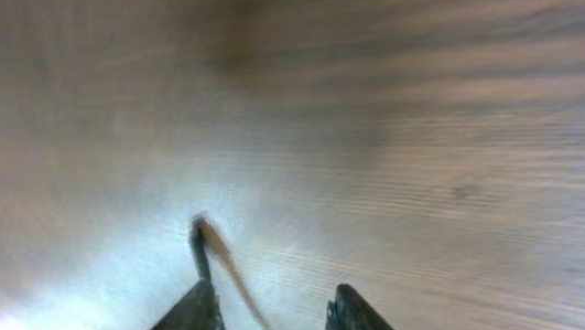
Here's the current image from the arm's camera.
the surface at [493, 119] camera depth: 109 millimeters
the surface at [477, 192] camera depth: 117 millimeters
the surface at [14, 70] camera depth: 256 millimeters
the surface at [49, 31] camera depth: 217 millimeters
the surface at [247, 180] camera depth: 167 millimeters
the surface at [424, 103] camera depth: 117 millimeters
